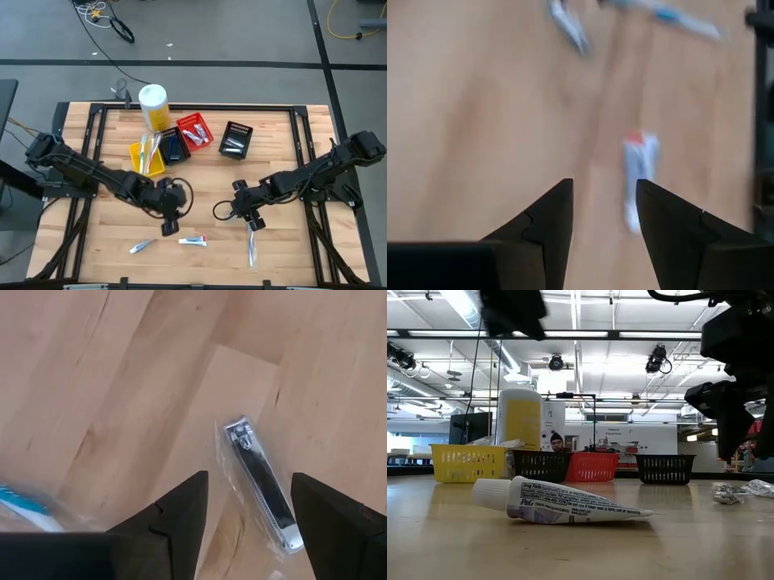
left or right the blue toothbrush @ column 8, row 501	left
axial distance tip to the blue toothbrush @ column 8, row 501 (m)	0.017
